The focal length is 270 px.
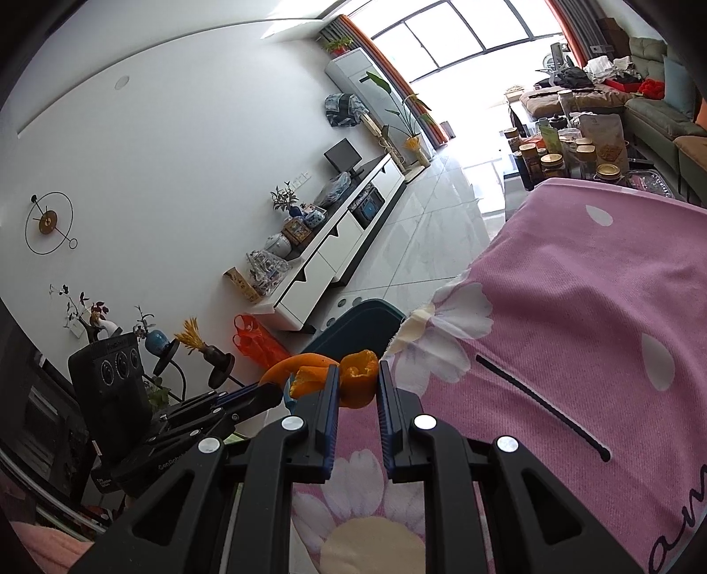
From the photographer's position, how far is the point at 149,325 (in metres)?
1.124

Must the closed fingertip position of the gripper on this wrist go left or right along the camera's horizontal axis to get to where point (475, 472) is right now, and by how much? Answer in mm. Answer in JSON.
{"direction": "right", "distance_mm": 33}

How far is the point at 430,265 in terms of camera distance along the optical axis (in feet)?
4.977

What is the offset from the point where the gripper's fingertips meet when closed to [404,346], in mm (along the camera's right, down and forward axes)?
(38, -3, 88)

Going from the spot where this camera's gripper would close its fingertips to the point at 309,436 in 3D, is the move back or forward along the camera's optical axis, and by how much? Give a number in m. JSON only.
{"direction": "back", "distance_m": 0.052}

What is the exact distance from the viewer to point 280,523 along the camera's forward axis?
0.147 ft

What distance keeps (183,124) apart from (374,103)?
2.038 metres

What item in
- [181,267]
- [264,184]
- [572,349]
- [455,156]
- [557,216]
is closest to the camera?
[572,349]

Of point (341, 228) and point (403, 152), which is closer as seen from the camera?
point (341, 228)

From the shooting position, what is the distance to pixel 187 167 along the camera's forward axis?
1.439 m

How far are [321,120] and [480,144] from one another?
1.722m

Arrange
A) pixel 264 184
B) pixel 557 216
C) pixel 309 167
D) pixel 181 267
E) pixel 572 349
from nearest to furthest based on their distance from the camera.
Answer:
pixel 572 349 < pixel 557 216 < pixel 181 267 < pixel 264 184 < pixel 309 167

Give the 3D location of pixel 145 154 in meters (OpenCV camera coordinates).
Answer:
(-1.443, -1.032, 1.215)

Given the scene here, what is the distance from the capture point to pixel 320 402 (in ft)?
0.309

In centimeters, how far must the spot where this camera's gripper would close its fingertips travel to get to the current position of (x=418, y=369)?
8.0

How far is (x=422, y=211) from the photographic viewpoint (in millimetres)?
2034

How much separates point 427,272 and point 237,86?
228.3 cm

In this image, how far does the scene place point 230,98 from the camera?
161.1 cm

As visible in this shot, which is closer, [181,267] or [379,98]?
[181,267]

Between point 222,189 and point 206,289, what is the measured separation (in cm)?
72.1

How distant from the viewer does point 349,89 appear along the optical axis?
240.5 centimetres

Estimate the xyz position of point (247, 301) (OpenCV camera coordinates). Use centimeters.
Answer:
(-73.2, -2.8, 173.1)

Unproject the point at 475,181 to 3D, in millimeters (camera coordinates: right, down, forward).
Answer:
(959, -1000, 1881)

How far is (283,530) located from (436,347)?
6.72 inches

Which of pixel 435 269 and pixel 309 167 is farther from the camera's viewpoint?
pixel 309 167

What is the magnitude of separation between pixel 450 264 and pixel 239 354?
1414mm

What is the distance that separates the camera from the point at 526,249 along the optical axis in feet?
0.646
